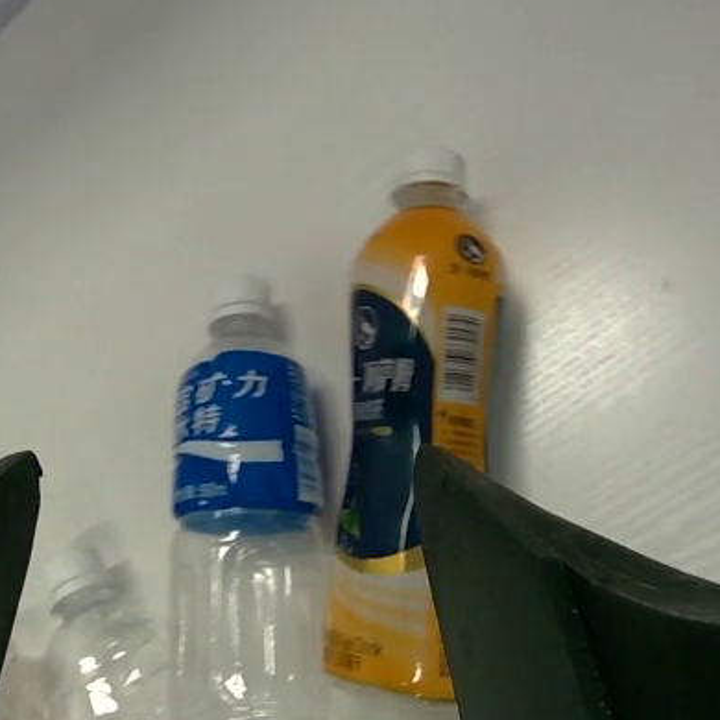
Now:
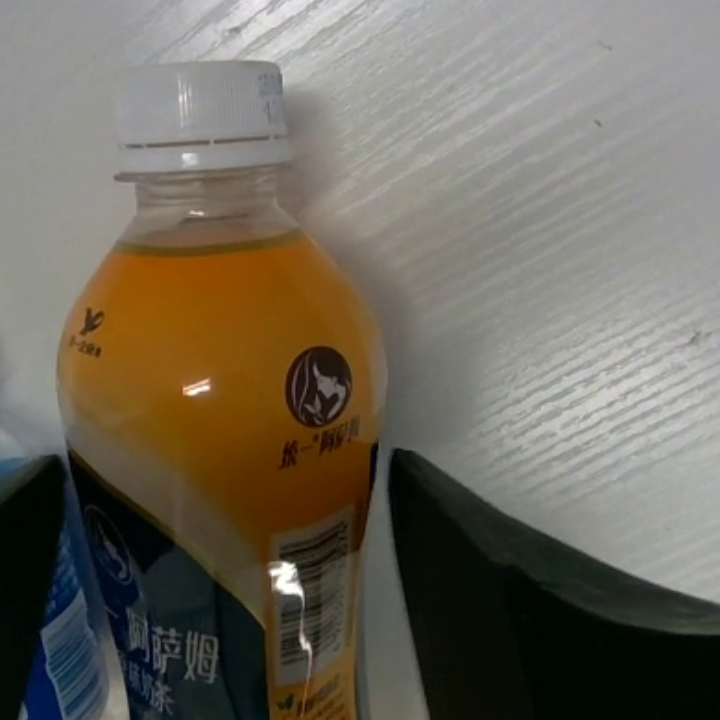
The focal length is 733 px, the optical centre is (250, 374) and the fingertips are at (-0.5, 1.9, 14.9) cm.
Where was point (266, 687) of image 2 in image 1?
[433, 398]
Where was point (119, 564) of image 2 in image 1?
[368, 334]
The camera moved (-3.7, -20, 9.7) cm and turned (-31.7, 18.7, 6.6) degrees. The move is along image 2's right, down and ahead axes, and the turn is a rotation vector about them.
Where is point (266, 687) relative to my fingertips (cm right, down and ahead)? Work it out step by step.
In image 1: (433, 398)
Lens distortion: small
Without the rotation = (433, 398) rotated by (31.7, -18.7, -6.6) degrees = (169, -54)
Shift in y = -54 − 687 = -741 px
Pixels from centre = -54 − 374 = -428 px
Depth = (focal length × move down − pixels from centre × move ahead) ÷ shift = (733 × (-20) − (-428) × 9.7) ÷ (-741) = (-14660 − (-4151.6)) ÷ (-741) = -10508.4 ÷ (-741) = 14.2 cm
Right of the camera = (x − centre x) × depth ÷ focal length = (266 − 250) × 14.2 ÷ 733 = 0.3 cm
Down from the camera = (y − centre y) × depth ÷ focal length = (687 − 374) × 14.2 ÷ 733 = 6.1 cm
From the fingertips = (right, down, depth) − fingertips = (0.3, 6.1, 14.2) − (-0.5, 1.9, 14.9) = (0.8, 4.2, -0.7) cm
Would the fingertips close on that exact spot? no
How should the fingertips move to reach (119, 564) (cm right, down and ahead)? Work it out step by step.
In image 1: (368, 334)
Lens distortion: small
Without the rotation = (368, 334) rotated by (31.7, -18.7, -6.6) degrees = (85, -142)
Shift in y = -142 − 564 = -706 px
Pixels from centre = -142 − 374 = -516 px
Depth = (focal length × move down − pixels from centre × move ahead) ÷ shift = (733 × (-20) − (-516) × 9.7) ÷ (-706) = (-14660 − (-5005.2)) ÷ (-706) = -9654.8 ÷ (-706) = 13.7 cm
Right of the camera = (x − centre x) × depth ÷ focal length = (119 − 250) × 13.7 ÷ 733 = -2.4 cm
Down from the camera = (y − centre y) × depth ÷ focal length = (564 − 374) × 13.7 ÷ 733 = 3.6 cm
From the fingertips = (right, down, depth) − fingertips = (-2.4, 3.6, 13.7) − (-0.5, 1.9, 14.9) = (-1.9, 1.7, -1.2) cm
Would the fingertips close on that exact spot? yes
